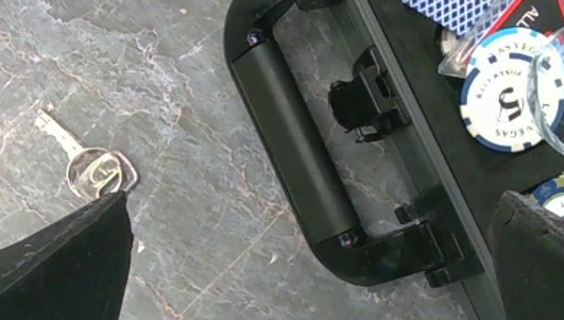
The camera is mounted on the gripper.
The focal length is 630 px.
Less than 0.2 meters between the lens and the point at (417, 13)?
No

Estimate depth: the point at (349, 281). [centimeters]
26.4 centimeters

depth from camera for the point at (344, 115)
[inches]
9.7 inches

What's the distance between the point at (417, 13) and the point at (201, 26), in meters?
0.101 meters

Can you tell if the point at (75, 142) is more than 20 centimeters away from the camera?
Yes

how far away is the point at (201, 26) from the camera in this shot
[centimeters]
29.2 centimeters

